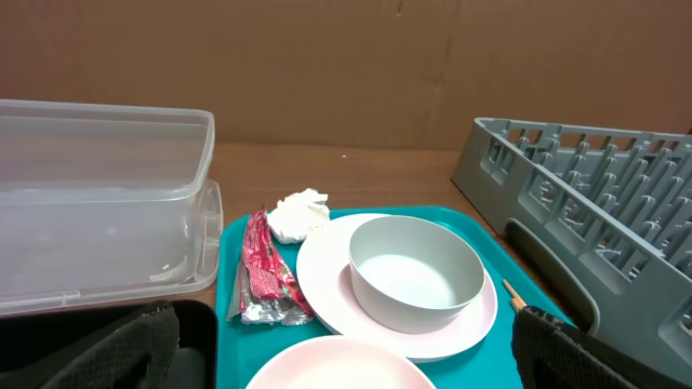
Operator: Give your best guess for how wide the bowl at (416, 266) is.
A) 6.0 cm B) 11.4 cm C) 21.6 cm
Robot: B) 11.4 cm
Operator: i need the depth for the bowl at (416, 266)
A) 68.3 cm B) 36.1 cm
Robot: B) 36.1 cm
